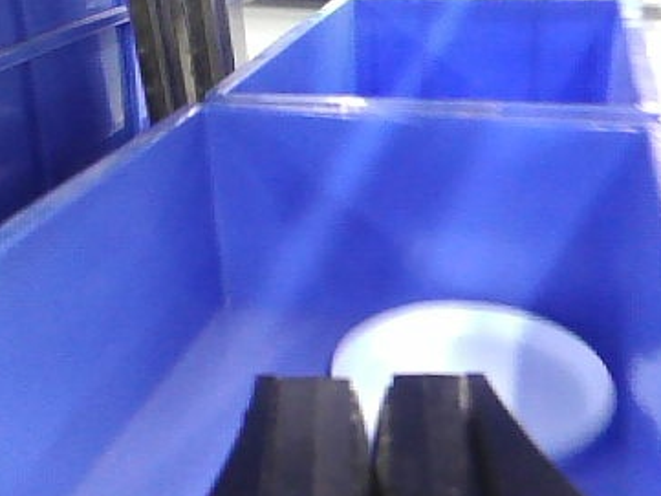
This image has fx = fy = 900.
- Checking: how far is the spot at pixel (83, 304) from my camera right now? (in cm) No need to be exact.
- 53 centimeters
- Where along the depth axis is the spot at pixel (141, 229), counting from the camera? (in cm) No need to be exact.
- 59 centimeters
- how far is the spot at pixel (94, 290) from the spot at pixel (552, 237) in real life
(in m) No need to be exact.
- 0.32 meters
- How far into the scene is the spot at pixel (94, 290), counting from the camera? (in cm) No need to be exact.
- 54 centimeters
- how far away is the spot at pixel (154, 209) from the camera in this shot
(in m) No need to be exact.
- 0.61 meters
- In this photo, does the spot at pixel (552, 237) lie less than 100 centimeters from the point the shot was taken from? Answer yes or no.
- yes
